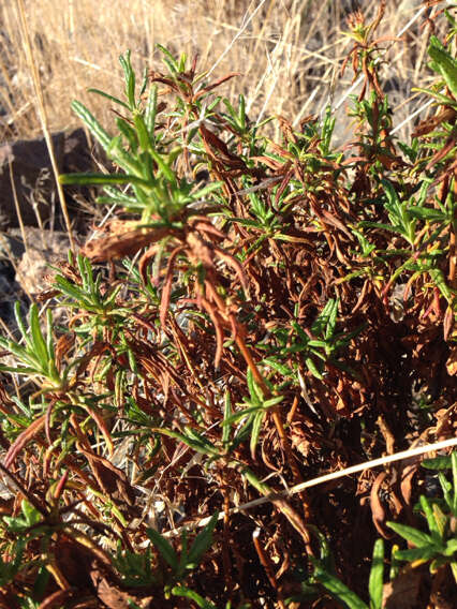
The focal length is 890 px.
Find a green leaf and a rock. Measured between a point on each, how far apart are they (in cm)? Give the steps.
Green leaf: pixel (101, 179), depth ≈ 39.6 cm
Rock: pixel (41, 257), depth ≈ 90.1 cm
Difference in the image plane ≈ 13.3 cm
Depth difference = 90.1 - 39.6 = 50.5 cm
Total distance = √(difference in the image plane² + depth difference²) = √(13.3² + 50.5²) = 52.2 cm
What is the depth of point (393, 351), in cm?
53.3
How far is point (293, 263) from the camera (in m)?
0.51
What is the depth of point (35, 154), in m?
1.12
